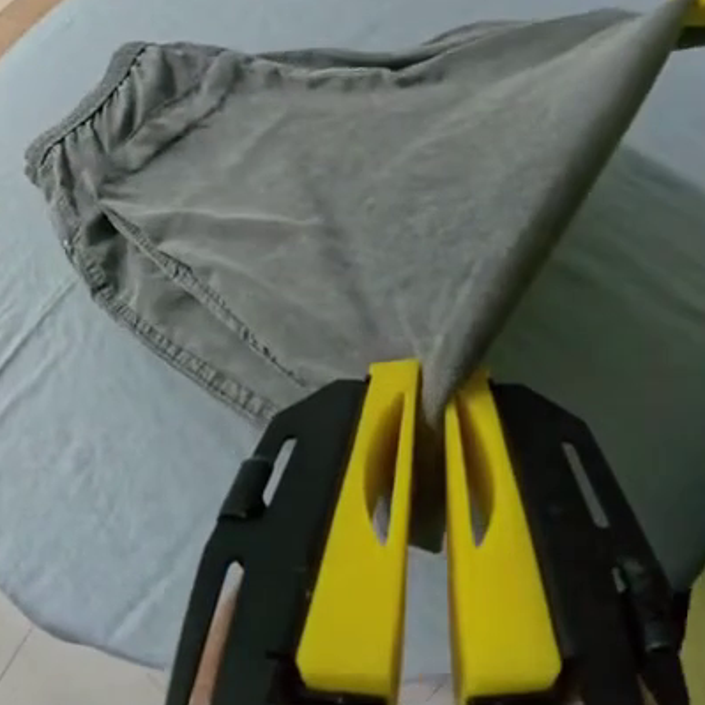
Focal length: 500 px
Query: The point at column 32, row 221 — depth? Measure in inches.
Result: 18.9
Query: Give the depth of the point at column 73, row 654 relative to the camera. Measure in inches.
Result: 43.0
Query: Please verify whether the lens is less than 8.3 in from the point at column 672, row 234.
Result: no
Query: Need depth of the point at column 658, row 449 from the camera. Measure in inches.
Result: 10.8
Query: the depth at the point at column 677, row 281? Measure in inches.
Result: 12.3
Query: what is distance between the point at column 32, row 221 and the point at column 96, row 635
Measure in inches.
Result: 16.4
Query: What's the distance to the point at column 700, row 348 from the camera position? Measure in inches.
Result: 11.4
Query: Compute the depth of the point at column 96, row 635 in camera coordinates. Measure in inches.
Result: 11.9
